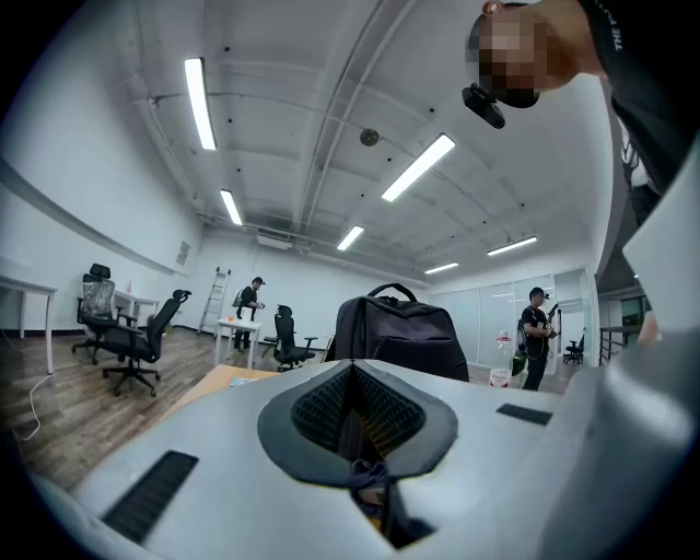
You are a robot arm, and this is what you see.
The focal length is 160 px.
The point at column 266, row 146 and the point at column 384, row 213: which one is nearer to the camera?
The point at column 266, row 146.
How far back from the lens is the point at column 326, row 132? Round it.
2.0 m.
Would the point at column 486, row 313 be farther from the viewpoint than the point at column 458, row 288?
No.
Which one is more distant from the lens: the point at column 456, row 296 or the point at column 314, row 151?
The point at column 456, row 296.
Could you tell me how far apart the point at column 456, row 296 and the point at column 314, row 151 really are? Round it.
5.8 m.
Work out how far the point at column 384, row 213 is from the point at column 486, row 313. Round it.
4.2 m.
